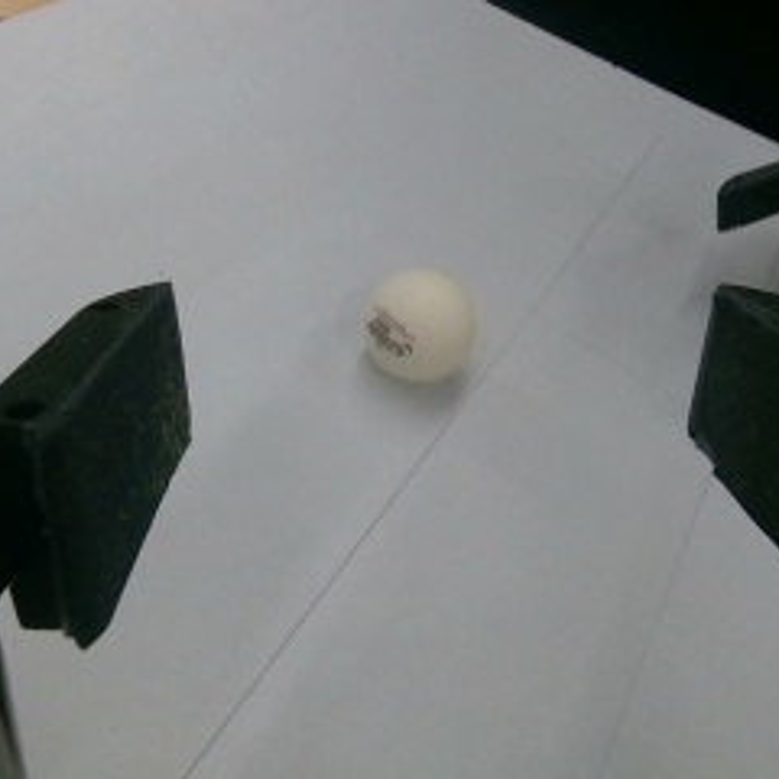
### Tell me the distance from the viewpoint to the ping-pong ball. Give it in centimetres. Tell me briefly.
From the viewpoint of this photo, the ping-pong ball is 23.5 centimetres away.

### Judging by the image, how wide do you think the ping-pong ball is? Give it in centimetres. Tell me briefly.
A grasp on the ping-pong ball requires a jaw opening of about 3.7 centimetres.

